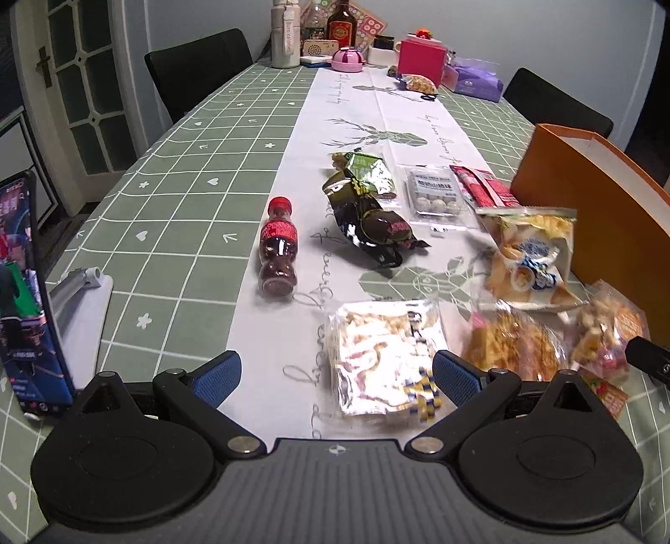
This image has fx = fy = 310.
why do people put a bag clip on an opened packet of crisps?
It keeps air and moisture out so the crisps stay crunchy longer.

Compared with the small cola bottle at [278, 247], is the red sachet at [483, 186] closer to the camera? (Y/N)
N

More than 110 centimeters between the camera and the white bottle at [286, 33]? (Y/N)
N

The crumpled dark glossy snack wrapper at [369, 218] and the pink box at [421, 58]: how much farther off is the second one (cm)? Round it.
38 centimeters more distance.

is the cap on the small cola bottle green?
No, the cap on the cola bottle is red.

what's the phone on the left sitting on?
It's propped on a light-coloured stand on the table.

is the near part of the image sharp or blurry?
Mostly sharp, with some glare on the plastic packaging

